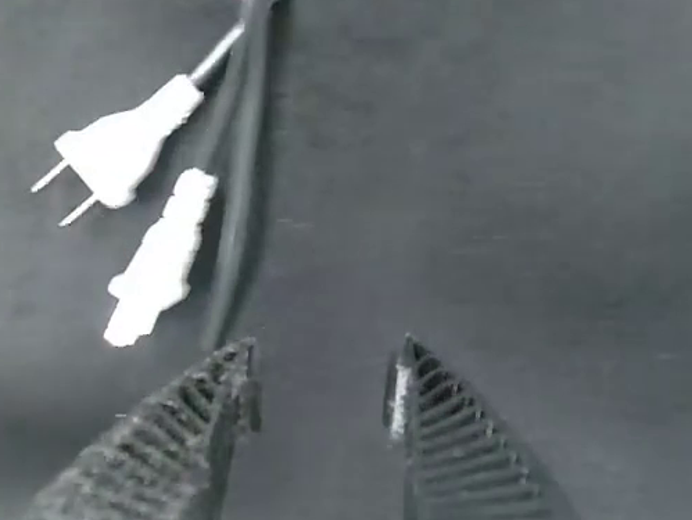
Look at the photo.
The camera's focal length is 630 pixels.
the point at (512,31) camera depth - 0.166 metres
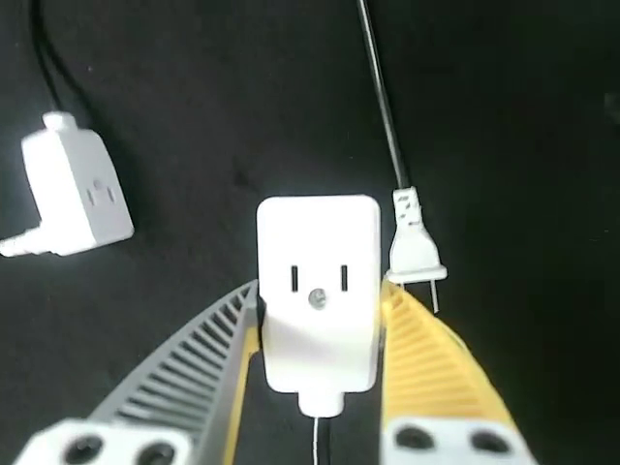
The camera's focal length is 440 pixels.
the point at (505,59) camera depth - 0.175 metres
